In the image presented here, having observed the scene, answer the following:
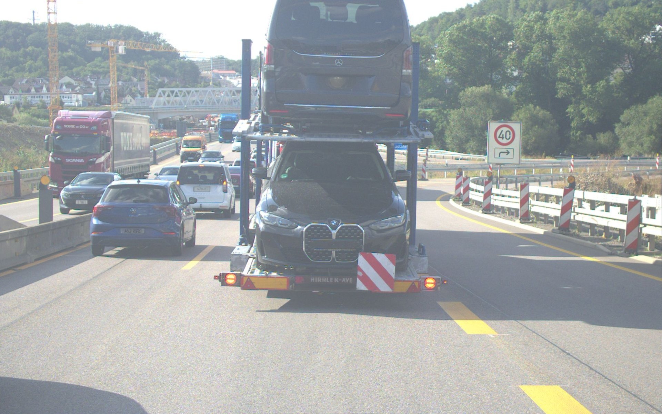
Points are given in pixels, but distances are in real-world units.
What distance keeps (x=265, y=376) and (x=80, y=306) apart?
5396mm

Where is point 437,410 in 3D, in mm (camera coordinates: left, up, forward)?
(-735, -1397, 8000)

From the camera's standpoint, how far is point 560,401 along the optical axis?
8.39 metres

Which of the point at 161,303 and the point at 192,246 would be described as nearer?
the point at 161,303

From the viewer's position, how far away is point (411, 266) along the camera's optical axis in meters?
13.3

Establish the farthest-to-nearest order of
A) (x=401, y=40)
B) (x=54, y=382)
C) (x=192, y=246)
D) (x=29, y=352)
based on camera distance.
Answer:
1. (x=192, y=246)
2. (x=401, y=40)
3. (x=29, y=352)
4. (x=54, y=382)

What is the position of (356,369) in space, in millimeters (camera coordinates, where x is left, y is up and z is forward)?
(-223, -1345, 9620)

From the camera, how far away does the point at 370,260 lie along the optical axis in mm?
13284

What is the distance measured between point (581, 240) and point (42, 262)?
1319cm

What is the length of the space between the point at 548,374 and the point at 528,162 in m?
35.4

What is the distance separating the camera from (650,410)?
8026 mm

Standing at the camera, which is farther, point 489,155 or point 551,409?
point 489,155

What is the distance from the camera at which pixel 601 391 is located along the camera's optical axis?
28.8 ft

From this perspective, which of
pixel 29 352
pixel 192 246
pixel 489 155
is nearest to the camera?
pixel 29 352

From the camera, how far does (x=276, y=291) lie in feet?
44.4

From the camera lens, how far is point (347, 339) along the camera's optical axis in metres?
11.3

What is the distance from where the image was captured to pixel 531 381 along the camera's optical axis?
361 inches

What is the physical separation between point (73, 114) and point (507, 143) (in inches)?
887

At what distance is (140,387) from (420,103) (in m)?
9.01

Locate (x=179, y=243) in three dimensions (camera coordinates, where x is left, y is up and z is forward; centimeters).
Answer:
(272, -73, 2152)

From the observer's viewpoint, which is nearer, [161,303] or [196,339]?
[196,339]

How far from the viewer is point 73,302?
14.6 metres

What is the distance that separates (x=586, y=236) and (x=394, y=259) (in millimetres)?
16771
